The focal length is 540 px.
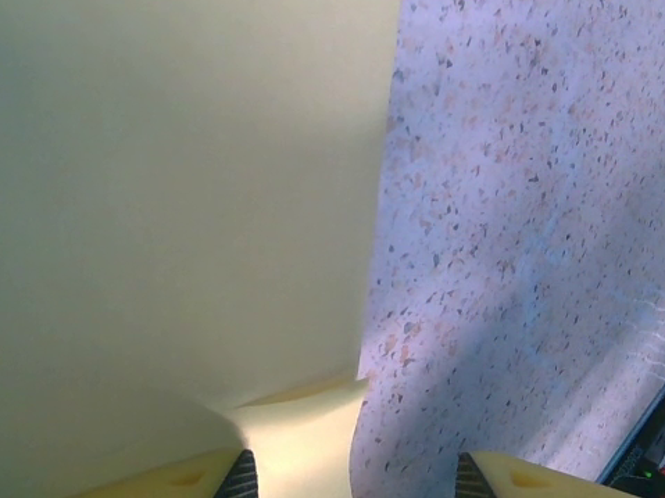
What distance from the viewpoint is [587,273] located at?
191 mm

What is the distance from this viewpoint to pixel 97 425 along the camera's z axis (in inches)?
2.84

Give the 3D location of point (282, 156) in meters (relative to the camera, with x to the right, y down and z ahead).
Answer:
(-0.007, -0.014, 0.081)

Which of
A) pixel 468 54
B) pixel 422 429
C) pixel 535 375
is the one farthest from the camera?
pixel 535 375

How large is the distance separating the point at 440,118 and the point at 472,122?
0.011 metres

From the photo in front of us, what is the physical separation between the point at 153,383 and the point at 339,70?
0.054 meters

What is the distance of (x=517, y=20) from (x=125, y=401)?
0.341 feet

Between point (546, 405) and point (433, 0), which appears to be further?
point (546, 405)

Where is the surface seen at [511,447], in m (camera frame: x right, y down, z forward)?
(0.064, 0.071, 0.188)

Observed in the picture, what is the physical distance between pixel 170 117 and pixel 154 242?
0.052 feet

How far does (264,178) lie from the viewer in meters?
0.080

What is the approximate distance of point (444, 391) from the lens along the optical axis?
0.458 feet

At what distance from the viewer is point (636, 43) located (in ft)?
0.532

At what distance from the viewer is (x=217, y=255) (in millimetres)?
78

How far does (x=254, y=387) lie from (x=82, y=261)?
3.8 cm

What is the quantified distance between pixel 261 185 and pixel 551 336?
0.464 feet

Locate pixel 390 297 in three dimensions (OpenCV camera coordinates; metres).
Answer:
(0.012, 0.010, 0.110)

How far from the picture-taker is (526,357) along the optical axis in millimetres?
173

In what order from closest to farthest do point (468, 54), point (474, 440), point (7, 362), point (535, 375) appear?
point (7, 362) → point (468, 54) → point (474, 440) → point (535, 375)

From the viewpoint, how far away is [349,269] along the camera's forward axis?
99mm

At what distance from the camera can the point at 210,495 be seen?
0.070 m

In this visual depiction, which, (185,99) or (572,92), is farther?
(572,92)

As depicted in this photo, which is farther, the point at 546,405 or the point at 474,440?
the point at 546,405
